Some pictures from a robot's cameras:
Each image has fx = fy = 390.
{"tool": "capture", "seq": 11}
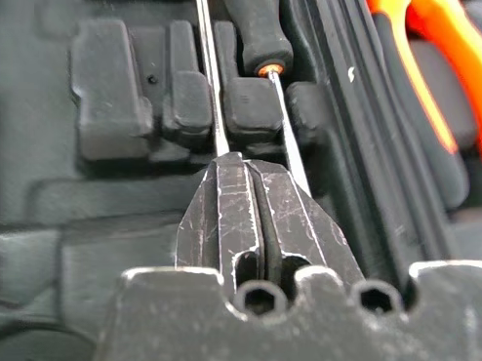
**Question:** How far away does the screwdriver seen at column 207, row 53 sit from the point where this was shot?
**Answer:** The screwdriver seen at column 207, row 53 sits about 12.8 cm away.

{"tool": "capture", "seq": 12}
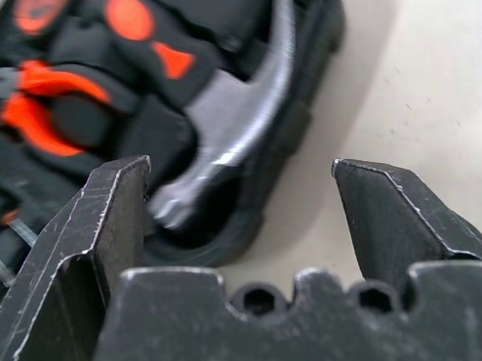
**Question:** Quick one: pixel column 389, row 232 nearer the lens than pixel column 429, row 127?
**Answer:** Yes.

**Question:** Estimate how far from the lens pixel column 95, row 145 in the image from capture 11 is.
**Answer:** Around 10.8 cm.

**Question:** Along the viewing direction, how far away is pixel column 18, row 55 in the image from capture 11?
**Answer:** It's 12.6 cm away.

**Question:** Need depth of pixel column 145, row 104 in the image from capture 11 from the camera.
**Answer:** 11.4 cm or so.

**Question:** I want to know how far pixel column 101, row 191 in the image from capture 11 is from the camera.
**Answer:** About 11.5 cm.

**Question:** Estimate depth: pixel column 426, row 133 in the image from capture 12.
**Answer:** About 14.4 cm.

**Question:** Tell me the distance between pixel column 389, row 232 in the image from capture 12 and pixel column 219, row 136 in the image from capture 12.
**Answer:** roughly 8.3 cm

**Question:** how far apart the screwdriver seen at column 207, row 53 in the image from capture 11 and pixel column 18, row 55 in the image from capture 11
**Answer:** approx 6.5 cm

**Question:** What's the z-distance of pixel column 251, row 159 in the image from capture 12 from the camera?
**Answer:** That's 14.0 cm.

